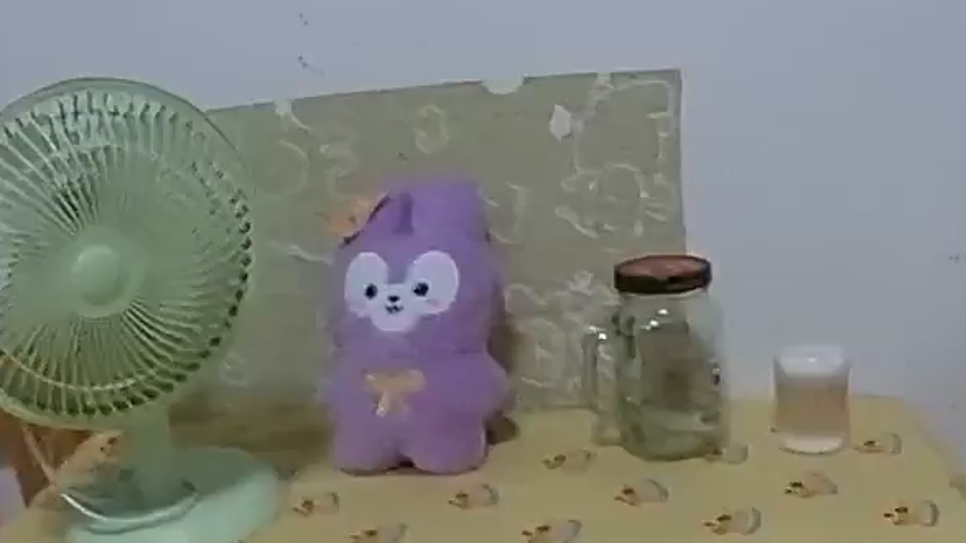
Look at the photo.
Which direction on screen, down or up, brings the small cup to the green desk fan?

up

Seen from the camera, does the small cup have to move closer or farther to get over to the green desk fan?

closer

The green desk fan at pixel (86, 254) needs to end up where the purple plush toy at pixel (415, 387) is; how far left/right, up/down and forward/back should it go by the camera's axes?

right 0.153 m; down 0.075 m; forward 0.214 m

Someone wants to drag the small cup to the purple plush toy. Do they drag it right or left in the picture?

left

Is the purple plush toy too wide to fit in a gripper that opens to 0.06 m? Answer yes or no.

yes

